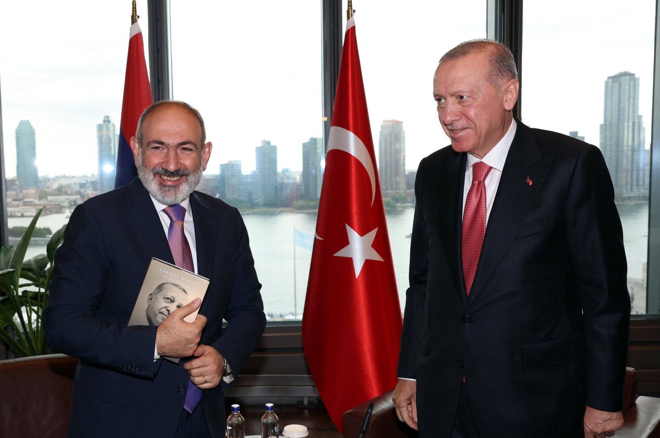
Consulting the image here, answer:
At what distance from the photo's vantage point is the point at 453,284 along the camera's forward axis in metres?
1.64

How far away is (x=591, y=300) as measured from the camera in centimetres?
152

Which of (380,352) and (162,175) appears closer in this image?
(162,175)

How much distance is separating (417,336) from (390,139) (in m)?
2.81

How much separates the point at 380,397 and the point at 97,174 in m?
3.00

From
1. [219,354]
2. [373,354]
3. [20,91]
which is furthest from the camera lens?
[20,91]

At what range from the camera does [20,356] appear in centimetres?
365

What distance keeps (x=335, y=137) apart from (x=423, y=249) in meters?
1.61

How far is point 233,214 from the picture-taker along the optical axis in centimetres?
192

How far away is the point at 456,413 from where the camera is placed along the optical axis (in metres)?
1.64

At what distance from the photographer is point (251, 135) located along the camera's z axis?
4.41 metres

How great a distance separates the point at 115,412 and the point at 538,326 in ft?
4.08

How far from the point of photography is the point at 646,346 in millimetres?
4238

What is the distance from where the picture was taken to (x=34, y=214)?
422 centimetres

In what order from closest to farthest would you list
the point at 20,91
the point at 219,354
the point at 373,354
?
the point at 219,354 → the point at 373,354 → the point at 20,91

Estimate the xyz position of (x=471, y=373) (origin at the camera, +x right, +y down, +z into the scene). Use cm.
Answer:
(42, 45, 159)

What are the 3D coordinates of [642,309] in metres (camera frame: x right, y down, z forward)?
(2.58, 0.75, 4.46)

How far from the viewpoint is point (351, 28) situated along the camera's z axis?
3.38m

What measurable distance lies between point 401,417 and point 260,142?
2.99m

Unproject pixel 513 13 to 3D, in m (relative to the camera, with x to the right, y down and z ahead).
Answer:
(1.45, -1.63, 4.27)

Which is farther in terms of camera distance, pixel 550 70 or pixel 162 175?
pixel 550 70

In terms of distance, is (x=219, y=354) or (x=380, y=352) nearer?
(x=219, y=354)

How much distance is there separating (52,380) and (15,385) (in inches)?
5.3
